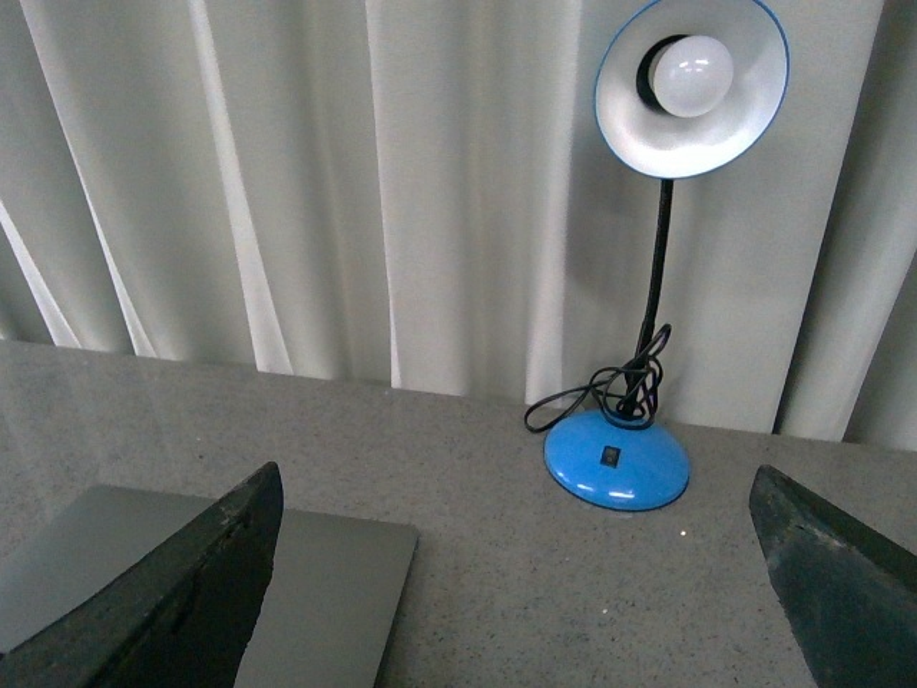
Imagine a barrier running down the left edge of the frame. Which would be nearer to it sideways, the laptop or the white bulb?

the laptop

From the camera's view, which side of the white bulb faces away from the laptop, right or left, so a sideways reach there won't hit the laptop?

right

